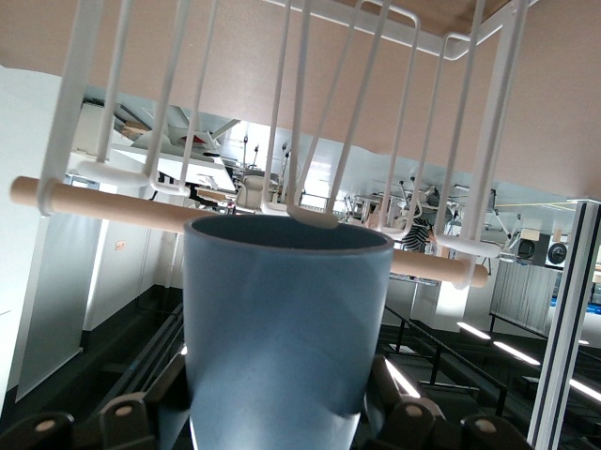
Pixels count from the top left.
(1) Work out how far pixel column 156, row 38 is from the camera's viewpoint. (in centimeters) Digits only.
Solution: 36
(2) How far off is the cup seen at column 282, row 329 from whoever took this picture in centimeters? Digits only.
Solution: 10
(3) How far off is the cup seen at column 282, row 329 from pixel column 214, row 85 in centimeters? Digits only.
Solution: 44
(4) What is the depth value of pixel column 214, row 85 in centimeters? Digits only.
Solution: 47
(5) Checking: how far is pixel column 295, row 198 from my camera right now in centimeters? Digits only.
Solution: 18
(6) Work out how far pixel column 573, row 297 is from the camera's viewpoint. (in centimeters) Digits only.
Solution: 75
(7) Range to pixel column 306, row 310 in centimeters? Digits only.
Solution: 10
